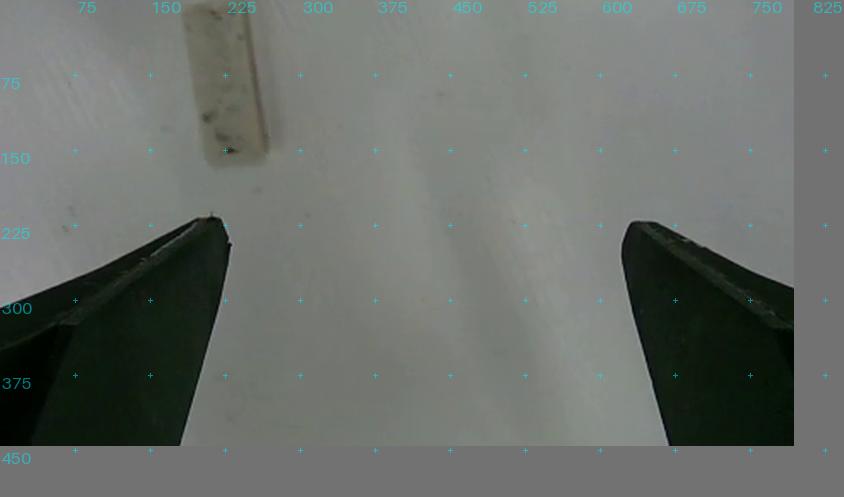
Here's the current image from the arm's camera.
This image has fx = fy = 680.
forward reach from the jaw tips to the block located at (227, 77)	8.2 cm
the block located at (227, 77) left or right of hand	Left
